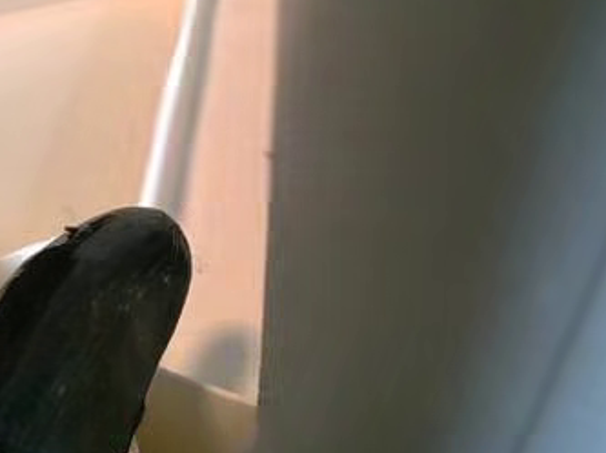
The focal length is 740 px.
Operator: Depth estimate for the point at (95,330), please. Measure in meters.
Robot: 0.076 meters
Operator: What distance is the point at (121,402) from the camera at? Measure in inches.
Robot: 3.1 inches
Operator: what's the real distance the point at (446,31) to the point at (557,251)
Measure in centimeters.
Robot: 1.8 centimeters
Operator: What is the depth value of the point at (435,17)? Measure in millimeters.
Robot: 51 millimeters
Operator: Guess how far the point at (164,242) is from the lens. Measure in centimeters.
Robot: 9.4 centimeters
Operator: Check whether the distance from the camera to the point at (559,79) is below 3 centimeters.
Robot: no
